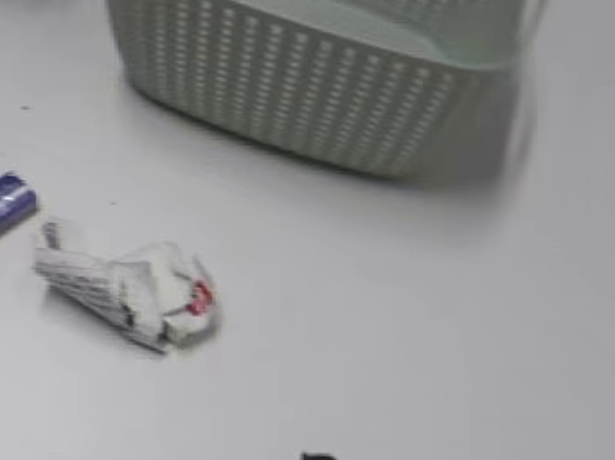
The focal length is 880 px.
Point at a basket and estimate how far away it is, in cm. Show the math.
Location: (337, 72)
Edge pixels: (124, 66), (520, 66)
Apparent size = 520 - 124 = 396 px
Real size ≈ 19.0 cm
Distance = focal length · real size / apparent size = 880 · 19.0 / 396 = 42.2 cm
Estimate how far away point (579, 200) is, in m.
0.476
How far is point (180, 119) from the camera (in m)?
0.471
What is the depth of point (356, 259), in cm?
43.9
